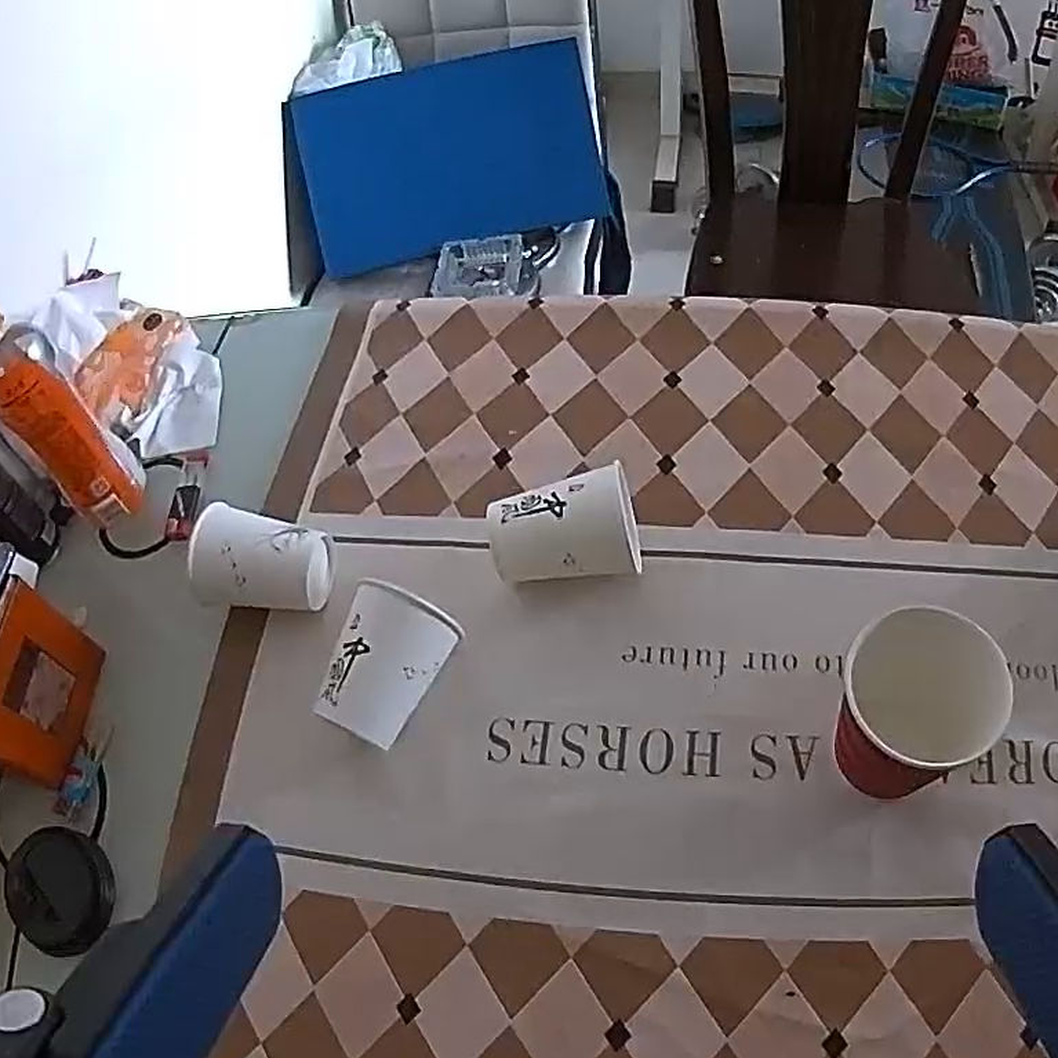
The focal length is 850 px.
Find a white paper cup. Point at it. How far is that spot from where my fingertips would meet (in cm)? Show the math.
Where the fingertips would meet: at (620, 803), depth: about 13.1 cm
White paper cup: at (574, 527), depth: about 51.8 cm
Ahead = object depth - fingertip depth = 51.8 - 13.1 = 38.7 cm
Right of the fingertips: about -2.9 cm
Down from the fingertips: about -6.8 cm
Distance = sqrt(ahead^2 + right^2 + down^2) = sqrt(38.7^2 + (-2.9)^2 + (-6.8)^2) = 39.4 cm
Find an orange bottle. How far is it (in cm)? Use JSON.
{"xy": [14, 378], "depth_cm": 45.9}
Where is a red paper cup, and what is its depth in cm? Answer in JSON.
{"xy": [927, 702], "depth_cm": 44.1}
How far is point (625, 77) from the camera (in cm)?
216.6
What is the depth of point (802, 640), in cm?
53.6
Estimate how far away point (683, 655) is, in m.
0.535
